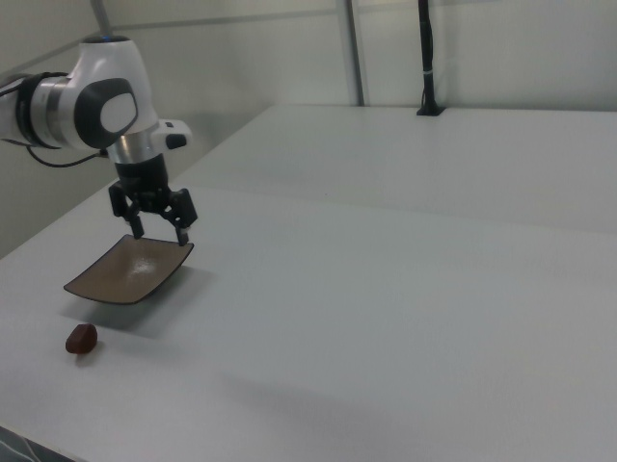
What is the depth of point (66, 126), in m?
0.764
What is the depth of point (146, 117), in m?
0.875
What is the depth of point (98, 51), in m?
0.798
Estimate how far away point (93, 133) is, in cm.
77.2
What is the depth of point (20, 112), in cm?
78.1
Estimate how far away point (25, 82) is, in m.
0.794
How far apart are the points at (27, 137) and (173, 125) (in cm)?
21.3
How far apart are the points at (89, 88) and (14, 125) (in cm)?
12.1
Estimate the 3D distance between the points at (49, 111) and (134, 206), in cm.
24.5
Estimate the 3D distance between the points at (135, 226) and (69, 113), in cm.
30.0
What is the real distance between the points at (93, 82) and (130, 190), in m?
0.202
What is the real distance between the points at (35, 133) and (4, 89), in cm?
6.8
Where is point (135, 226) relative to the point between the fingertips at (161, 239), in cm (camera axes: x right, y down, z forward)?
-4.5, -2.2, -0.3
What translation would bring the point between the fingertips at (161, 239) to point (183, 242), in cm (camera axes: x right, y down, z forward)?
4.5, 0.5, -2.8
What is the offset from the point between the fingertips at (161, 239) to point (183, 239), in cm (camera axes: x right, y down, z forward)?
4.5, 0.0, -3.1
